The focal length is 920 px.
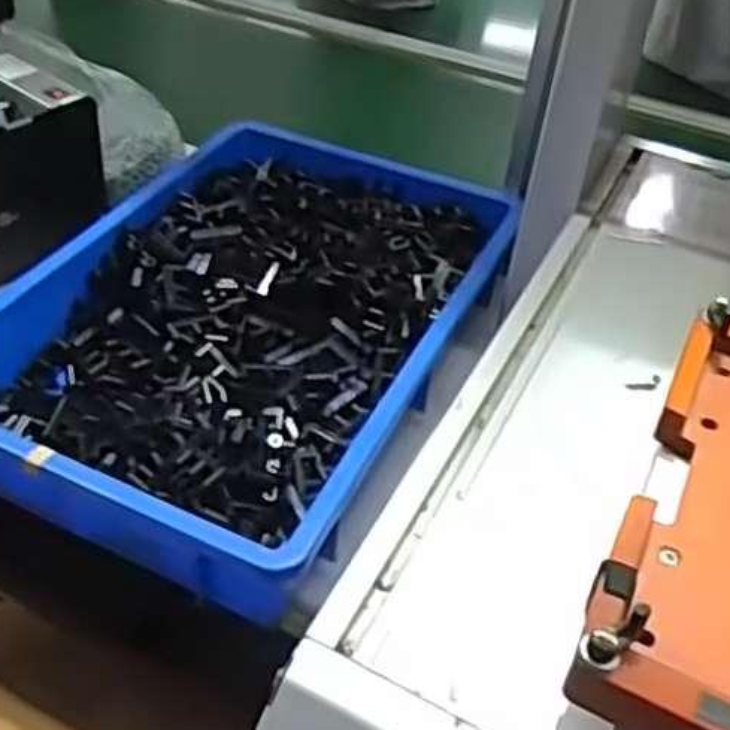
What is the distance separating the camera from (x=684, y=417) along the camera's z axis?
0.409 meters

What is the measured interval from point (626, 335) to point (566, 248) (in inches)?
3.71

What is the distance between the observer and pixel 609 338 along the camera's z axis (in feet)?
1.744

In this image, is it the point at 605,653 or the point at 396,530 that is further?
the point at 396,530

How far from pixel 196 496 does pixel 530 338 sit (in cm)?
21.9

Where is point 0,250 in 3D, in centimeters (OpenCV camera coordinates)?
(-30.5, -9.6, 74.8)

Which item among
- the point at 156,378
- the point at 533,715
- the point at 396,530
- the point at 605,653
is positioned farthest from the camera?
the point at 156,378

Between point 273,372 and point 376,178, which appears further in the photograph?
point 376,178

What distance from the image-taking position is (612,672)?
0.308 m

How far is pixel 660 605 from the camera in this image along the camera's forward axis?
0.341 m

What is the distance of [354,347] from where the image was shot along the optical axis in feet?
2.208

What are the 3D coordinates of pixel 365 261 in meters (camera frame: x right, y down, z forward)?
(0.000, -0.083, 0.737)

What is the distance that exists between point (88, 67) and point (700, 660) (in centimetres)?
73.0

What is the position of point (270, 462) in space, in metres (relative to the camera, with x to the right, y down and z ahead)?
(-0.059, 0.060, 0.583)

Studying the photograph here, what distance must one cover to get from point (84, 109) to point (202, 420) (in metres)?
0.320

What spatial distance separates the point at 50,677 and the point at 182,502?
6.96 inches

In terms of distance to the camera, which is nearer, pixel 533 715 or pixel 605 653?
pixel 605 653

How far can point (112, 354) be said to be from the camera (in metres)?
0.669

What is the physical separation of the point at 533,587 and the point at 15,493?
35.1cm

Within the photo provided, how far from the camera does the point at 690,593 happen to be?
34.8 cm

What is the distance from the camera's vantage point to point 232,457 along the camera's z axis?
57.6 centimetres

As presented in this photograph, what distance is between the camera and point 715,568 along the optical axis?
14.13 inches

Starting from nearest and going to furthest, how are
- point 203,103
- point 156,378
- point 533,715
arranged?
point 533,715, point 156,378, point 203,103
